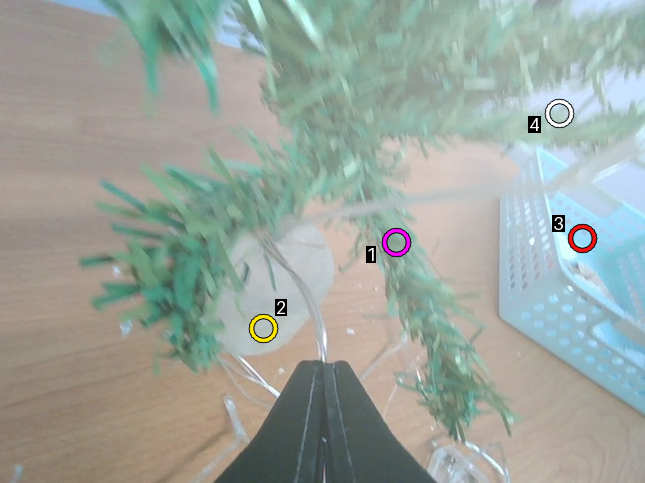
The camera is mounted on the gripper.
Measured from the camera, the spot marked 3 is 0.571 m away.
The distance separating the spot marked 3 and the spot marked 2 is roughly 0.548 m.
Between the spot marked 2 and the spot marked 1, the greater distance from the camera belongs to the spot marked 2.
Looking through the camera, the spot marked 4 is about 0.164 m away.
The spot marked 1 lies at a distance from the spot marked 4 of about 0.091 m.
